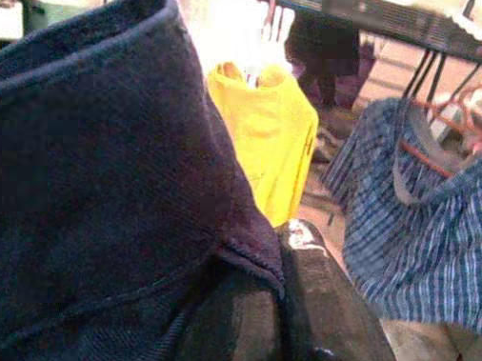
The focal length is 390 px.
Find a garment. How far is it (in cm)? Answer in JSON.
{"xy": [271, 117], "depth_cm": 62.8}
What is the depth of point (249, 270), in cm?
6.8
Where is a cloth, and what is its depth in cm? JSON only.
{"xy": [437, 248], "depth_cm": 65.1}
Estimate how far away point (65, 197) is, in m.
0.062
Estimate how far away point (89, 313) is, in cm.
7.1
